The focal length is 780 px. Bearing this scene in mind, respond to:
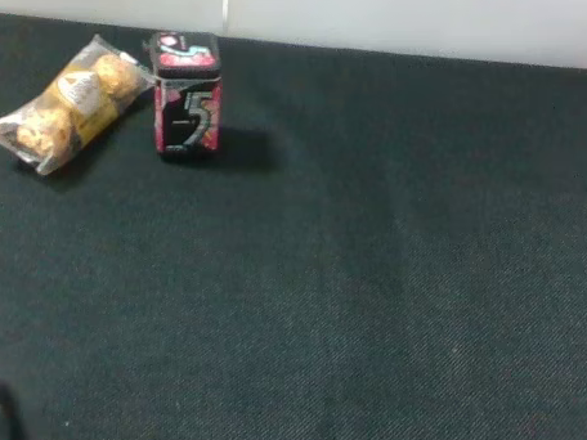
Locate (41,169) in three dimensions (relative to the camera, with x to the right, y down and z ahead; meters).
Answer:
(-0.162, -0.033, 0.508)

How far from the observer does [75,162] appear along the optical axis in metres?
0.537

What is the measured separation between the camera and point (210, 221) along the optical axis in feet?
1.688

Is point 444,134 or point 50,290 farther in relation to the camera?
point 444,134

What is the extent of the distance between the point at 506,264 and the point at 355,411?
6.24 inches

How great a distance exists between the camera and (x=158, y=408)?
417mm

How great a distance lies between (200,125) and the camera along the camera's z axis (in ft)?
1.750

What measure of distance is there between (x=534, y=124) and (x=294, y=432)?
13.45 inches

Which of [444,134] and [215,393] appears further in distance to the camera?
[444,134]

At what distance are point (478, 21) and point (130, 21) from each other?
0.293 metres

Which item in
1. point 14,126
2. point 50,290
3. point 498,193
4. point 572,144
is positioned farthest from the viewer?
point 572,144

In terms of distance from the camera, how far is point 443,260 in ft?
1.692

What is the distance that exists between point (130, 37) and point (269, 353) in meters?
0.317

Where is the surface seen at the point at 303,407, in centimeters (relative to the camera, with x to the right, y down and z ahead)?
(0.5, 10.3, 42.8)

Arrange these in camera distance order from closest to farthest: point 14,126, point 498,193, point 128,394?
point 128,394 → point 14,126 → point 498,193

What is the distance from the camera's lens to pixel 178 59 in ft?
1.649

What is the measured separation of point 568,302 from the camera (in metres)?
0.503

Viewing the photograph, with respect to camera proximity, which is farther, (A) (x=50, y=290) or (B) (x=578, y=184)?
(B) (x=578, y=184)

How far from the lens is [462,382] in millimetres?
451

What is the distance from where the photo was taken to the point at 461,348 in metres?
0.469

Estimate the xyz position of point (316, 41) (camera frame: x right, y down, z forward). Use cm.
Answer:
(1.9, -15.3, 68.5)

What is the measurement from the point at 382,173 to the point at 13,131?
25.3cm

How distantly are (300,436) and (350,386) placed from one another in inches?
1.74
